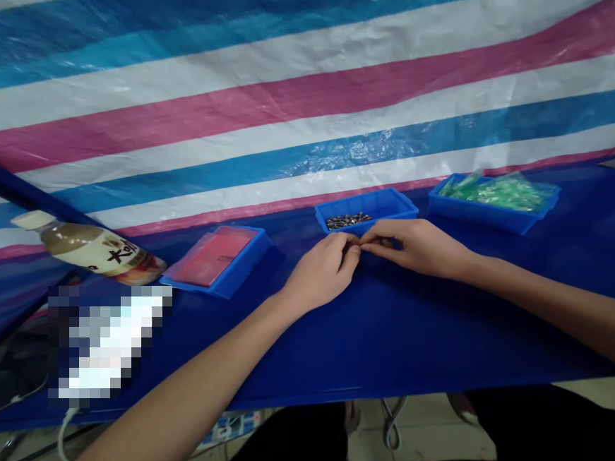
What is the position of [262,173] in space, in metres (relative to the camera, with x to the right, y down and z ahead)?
(-0.091, -0.157, 0.484)

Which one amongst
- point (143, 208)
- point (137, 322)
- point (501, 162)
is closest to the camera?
point (137, 322)

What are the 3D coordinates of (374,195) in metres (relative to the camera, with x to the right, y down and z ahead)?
(0.119, -0.083, 0.384)

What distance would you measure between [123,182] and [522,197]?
688 mm

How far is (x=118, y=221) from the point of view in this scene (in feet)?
1.82

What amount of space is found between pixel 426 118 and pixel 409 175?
13.2 cm

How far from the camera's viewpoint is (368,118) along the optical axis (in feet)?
1.30

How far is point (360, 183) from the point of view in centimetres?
46.1

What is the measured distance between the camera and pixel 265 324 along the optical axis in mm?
233

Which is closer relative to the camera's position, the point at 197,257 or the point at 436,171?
the point at 197,257

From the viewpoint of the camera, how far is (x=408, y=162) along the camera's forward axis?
0.43 m

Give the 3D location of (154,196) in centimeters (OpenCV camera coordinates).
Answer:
(-31.8, -9.5, 51.1)

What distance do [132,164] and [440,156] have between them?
0.58 meters

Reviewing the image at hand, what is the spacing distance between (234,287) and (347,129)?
1.359ft

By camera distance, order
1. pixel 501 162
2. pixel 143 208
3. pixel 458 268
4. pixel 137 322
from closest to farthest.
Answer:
pixel 458 268, pixel 137 322, pixel 501 162, pixel 143 208

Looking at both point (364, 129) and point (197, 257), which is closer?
point (197, 257)

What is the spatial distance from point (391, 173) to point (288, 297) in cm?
36.8

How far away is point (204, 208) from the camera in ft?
1.77

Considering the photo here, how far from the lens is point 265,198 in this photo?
50.0 cm

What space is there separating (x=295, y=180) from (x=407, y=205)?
24.4cm

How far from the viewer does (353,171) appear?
45.1cm

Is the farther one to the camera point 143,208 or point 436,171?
point 143,208

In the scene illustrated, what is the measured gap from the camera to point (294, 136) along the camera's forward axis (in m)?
0.43
